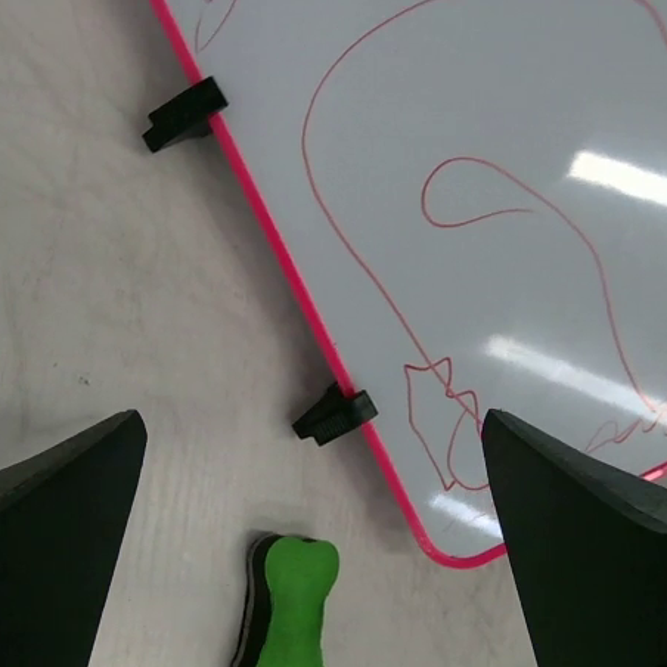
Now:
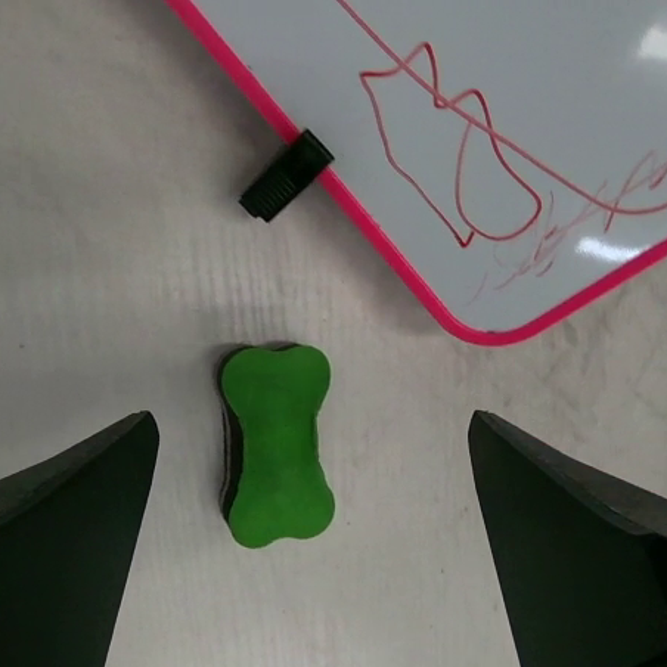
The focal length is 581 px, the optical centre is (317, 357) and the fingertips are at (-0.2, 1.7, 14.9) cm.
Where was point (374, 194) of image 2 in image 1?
[394, 441]
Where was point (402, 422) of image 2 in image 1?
[371, 619]
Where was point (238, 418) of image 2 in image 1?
[270, 594]
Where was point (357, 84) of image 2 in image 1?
[401, 371]
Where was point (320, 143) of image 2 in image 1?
[371, 403]
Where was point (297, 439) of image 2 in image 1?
[308, 620]
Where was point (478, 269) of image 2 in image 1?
[453, 508]
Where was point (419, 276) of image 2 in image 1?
[412, 504]
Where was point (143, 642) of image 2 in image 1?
out of view
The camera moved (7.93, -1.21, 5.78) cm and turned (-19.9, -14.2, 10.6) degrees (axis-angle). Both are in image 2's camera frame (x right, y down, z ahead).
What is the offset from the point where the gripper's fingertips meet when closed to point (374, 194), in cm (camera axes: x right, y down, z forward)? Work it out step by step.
Match in image 1: (394, 441)
Lens distortion: small
With the camera's turn undone = (394, 441) rotated by (19.9, 14.2, -10.6) degrees = (548, 204)
Disparity in x = 548 - 374 = 174 px
Pixels from centre = 548 - 317 = 231 px
Depth = (focal length * move right - pixels from centre * move ahead) / disparity = (581 * 7.93 - 231 * 5.78) / 174 = (4607.33 - 1335.18) / 174 = 3272.15 / 174 = 18.8 cm
Right of the camera = (x - centre x) * depth / focal length = (374 - 317) * 18.8 / 581 = 1.8 cm
Down from the camera = (y - centre y) * depth / focal length = (194 - 357) * 18.8 / 581 = -5.3 cm
Offset = (right, down, depth) - fingertips = (1.8, -5.3, 18.8) - (-0.2, 1.7, 14.9) = (2.0, -7.0, 3.9) cm
Between the fingers? no
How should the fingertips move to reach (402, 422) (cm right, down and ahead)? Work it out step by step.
Match in image 1: (371, 619)
Lens distortion: small
With the camera's turn undone = (371, 619) rotated by (19.9, 14.2, -10.6) degrees = (541, 383)
Disparity in x = 541 - 402 = 139 px
Pixels from centre = 541 - 317 = 224 px
Depth = (focal length * move right - pixels from centre * move ahead) / disparity = (581 * 7.93 - 224 * 5.78) / 139 = (4607.33 - 1294.72) / 139 = 3312.61 / 139 = 23.8 cm
Right of the camera = (x - centre x) * depth / focal length = (402 - 317) * 23.8 / 581 = 3.5 cm
Down from the camera = (y - centre y) * depth / focal length = (422 - 357) * 23.8 / 581 = 2.7 cm
Offset = (right, down, depth) - fingertips = (3.5, 2.7, 23.8) - (-0.2, 1.7, 14.9) = (3.7, 1.0, 8.9) cm
Between the fingers? no
